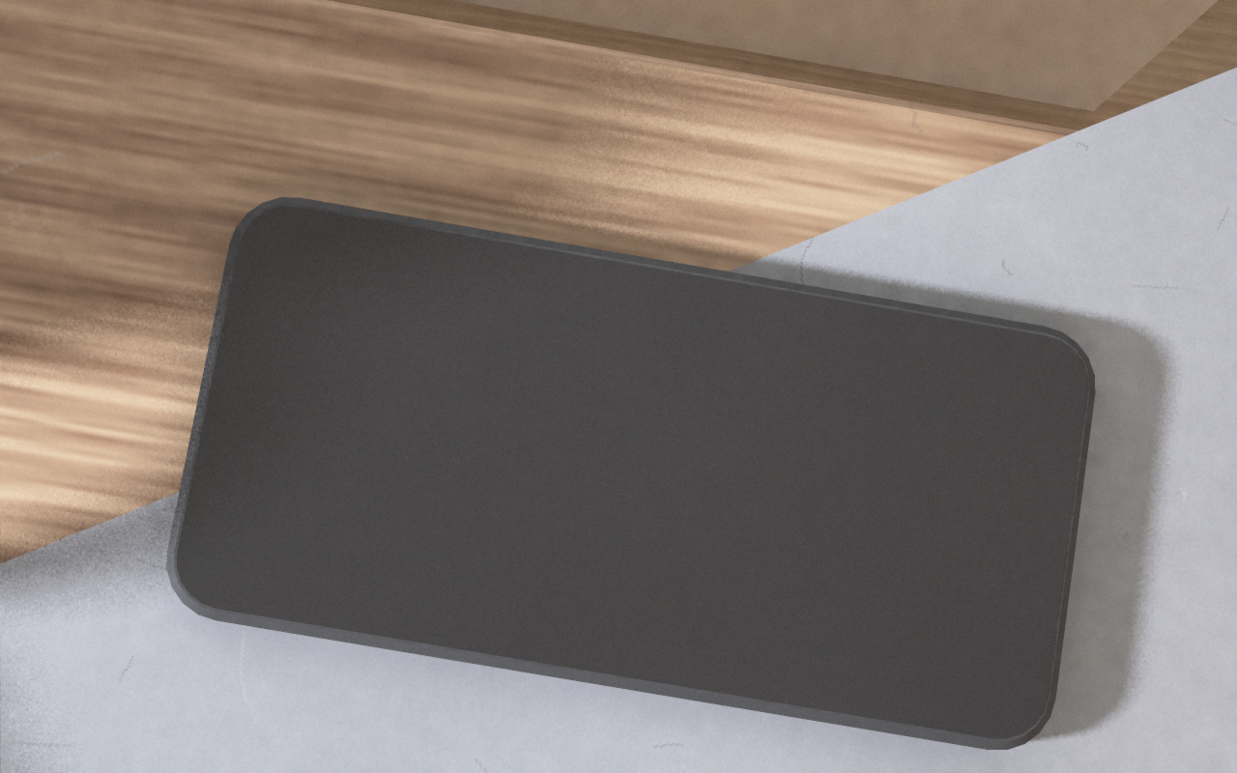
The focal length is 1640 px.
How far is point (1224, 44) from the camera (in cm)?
95.6
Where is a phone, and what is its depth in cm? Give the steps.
Position in the image: (635, 474)
Opposite edges: (198, 399), (1075, 546)
Apparent size = sqrt((1075 - 198)**2 + (546 - 399)**2) = 889 px
Physical size ~ 14.8 cm
Distance from the camera = focal length * physical size / apparent size = 1640 * 14.8 / 889 = 27.3 cm
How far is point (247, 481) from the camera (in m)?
0.269
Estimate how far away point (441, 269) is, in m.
0.274
